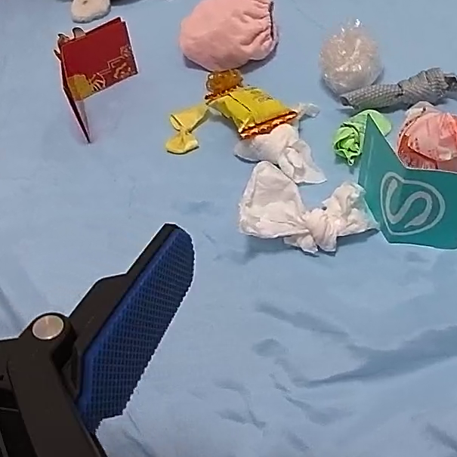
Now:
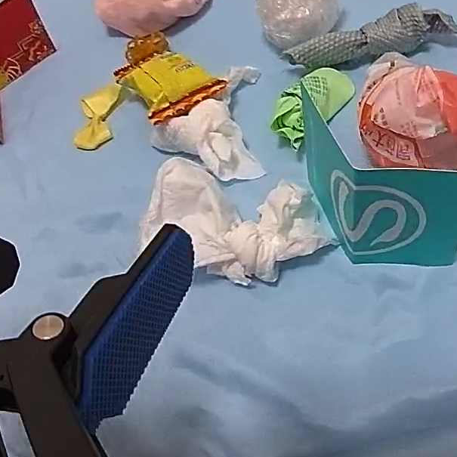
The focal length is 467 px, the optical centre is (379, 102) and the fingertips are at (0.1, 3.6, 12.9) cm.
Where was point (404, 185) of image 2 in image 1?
[436, 182]
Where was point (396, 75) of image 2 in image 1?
[427, 116]
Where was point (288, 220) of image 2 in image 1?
[348, 208]
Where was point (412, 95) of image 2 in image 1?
[437, 130]
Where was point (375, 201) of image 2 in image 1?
[414, 192]
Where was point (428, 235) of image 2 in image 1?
[442, 224]
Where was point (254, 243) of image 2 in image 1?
[324, 222]
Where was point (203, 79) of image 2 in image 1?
[281, 109]
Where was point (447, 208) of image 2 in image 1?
out of view
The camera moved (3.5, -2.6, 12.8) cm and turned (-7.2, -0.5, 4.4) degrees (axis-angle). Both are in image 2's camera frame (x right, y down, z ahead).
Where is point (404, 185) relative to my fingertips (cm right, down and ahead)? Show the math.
Match in image 1: (436, 182)
Lens distortion: small
Without the rotation = (436, 182) rotated by (7.2, 0.5, -4.4) degrees = (443, 118)
Parallax in y = 118 - 185 = -67 px
Pixels from centre = 118 - 102 = 16 px
Depth = (focal length * move down - pixels from centre * move ahead) / parallax = (467 * (-2.6) - 16 * 12.8) / (-67) = (-1214.2 - 204.8) / (-67) = -1419 / (-67) = 21.2 cm
Right of the camera = (x - centre x) * depth / focal length = (404 - 379) * 21.2 / 467 = 1.1 cm
Down from the camera = (y - centre y) * depth / focal length = (185 - 102) * 21.2 / 467 = 3.8 cm
Offset = (right, down, depth) - fingertips = (1.1, 3.8, 21.2) - (0.1, 3.6, 12.9) = (1.0, 0.2, 8.3) cm
If I closed now, would that point be between the fingertips? no
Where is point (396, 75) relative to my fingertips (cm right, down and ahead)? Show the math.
Match in image 1: (427, 116)
Lens distortion: small
Without the rotation = (427, 116) rotated by (7.2, 0.5, -4.4) degrees = (430, 53)
Parallax in x = 430 - 396 = 34 px
Pixels from centre = 430 - 379 = 51 px
Depth = (focal length * move right - pixels from centre * move ahead) / parallax = (467 * 3.5 - 51 * 12.8) / 34 = (1634.5 - 652.8) / 34 = 981.7 / 34 = 28.9 cm
Right of the camera = (x - centre x) * depth / focal length = (396 - 379) * 28.9 / 467 = 1.1 cm
Down from the camera = (y - centre y) * depth / focal length = (75 - 102) * 28.9 / 467 = -1.7 cm
Offset = (right, down, depth) - fingertips = (1.1, -1.7, 28.9) - (0.1, 3.6, 12.9) = (1.0, -5.3, 16.0) cm
If I closed now, would that point be between the fingertips? no
